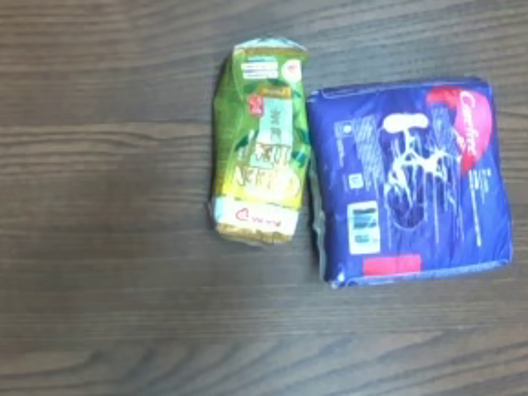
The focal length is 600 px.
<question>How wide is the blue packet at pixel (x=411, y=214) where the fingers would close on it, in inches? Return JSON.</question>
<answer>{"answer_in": 4.7}</answer>
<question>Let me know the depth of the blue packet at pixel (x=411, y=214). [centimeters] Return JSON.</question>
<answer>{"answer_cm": 37.7}</answer>
